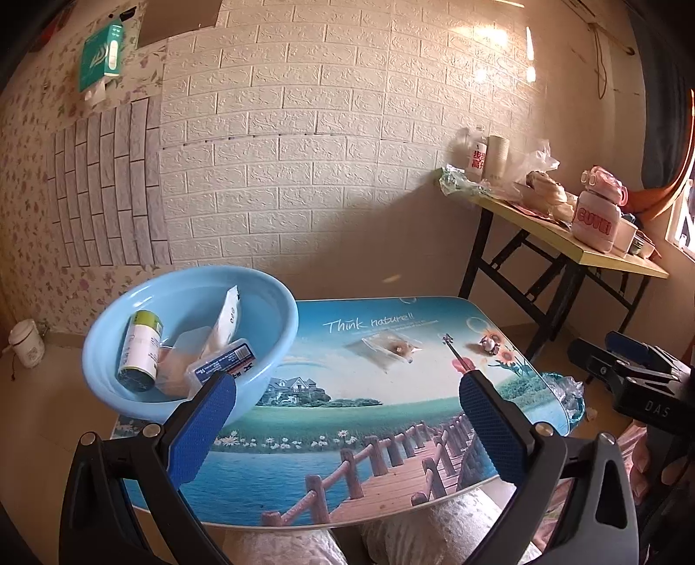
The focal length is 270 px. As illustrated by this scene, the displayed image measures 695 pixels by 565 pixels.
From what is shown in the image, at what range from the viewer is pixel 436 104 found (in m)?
0.65

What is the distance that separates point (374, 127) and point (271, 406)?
2.480 feet

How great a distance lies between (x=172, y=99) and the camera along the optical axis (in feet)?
1.65

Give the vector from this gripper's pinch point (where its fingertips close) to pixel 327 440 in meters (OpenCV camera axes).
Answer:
(-0.019, 0.111, 0.109)

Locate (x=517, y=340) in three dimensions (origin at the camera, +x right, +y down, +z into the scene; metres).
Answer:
(0.901, 0.243, 1.191)

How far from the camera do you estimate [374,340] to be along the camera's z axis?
0.38 metres

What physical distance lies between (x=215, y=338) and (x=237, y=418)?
91 millimetres

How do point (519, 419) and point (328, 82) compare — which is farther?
point (328, 82)

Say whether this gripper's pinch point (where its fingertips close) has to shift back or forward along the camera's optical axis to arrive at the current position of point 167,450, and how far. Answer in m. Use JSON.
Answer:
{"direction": "back", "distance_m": 0.076}

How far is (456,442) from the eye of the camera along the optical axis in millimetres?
238

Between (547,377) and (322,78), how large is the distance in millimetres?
1144

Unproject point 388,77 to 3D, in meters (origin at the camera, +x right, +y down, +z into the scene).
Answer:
(0.124, -0.641, 0.588)

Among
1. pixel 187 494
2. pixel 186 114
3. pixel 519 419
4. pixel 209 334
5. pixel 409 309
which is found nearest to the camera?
pixel 519 419

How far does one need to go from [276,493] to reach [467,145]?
98.9cm

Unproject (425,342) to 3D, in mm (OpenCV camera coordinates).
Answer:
(119, 72, 388)

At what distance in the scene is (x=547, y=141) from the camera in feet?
2.01

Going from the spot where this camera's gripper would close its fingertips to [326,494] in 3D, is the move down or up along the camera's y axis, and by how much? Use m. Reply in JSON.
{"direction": "down", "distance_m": 0.141}

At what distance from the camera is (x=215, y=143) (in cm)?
61.8

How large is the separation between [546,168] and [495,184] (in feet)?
0.65

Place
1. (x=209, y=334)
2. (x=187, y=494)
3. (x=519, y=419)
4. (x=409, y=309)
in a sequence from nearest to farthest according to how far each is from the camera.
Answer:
(x=519, y=419) < (x=187, y=494) < (x=209, y=334) < (x=409, y=309)

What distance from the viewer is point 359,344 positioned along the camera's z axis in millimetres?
376

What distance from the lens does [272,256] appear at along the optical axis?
2.768 ft

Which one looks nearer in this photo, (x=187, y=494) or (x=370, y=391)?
(x=187, y=494)

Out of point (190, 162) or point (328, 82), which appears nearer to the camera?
point (328, 82)

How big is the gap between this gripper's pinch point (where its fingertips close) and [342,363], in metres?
0.22

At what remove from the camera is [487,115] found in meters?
0.67

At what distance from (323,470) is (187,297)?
0.944ft
